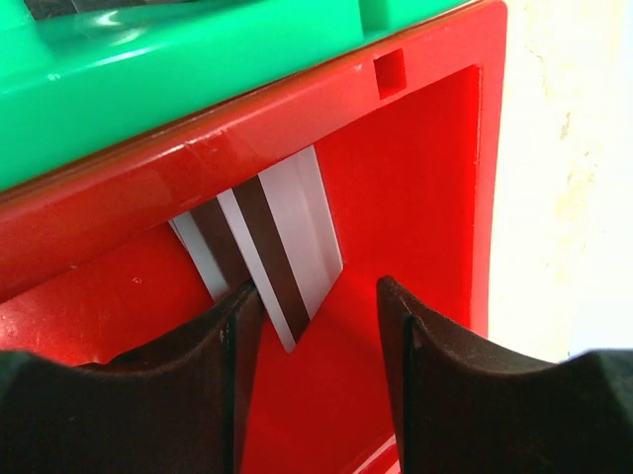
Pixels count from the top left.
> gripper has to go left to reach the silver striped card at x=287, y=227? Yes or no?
Yes
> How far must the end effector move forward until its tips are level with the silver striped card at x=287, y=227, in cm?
1.8
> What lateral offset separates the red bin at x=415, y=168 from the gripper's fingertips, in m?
right by 0.027
